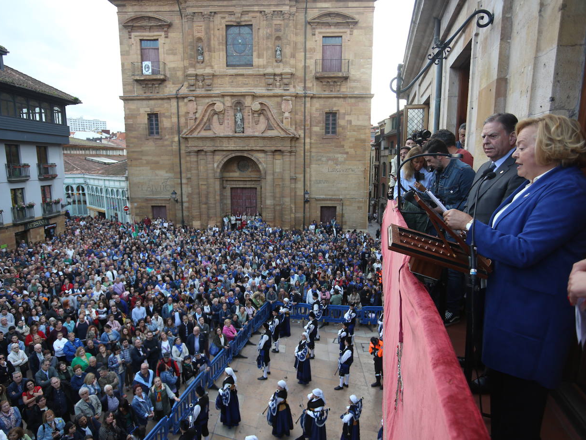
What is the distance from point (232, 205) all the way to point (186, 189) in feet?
11.2

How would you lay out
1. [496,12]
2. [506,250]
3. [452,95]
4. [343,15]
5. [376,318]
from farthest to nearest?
[343,15] > [376,318] > [452,95] > [496,12] > [506,250]

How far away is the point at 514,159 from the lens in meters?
2.53

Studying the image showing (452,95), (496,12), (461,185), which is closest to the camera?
(461,185)

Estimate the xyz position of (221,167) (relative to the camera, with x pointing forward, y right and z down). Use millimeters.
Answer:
(25549, -5048, -3699)

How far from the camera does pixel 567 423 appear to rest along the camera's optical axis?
2.36 meters

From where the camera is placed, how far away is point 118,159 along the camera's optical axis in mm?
51229

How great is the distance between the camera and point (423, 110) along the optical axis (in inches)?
458

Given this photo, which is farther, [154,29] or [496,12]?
[154,29]

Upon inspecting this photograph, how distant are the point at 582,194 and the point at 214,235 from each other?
22.3 m

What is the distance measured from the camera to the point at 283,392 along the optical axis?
8.16 meters

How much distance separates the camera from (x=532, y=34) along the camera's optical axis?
3.33m

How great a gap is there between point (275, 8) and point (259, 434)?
24.4 metres

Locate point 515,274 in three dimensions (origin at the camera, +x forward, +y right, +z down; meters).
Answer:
(1.84, 1.14, 0.28)

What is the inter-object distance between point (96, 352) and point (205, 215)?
17.6 m

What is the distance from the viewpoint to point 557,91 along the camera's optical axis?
2895mm

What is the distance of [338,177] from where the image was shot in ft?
82.9

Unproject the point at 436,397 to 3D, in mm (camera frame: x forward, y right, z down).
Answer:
(1215, 484, 599)

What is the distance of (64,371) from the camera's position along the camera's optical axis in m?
7.72

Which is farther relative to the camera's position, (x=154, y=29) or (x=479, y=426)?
(x=154, y=29)

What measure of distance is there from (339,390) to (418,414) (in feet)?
30.3

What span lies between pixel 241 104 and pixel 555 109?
77.3 feet

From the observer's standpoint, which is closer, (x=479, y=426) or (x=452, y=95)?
(x=479, y=426)
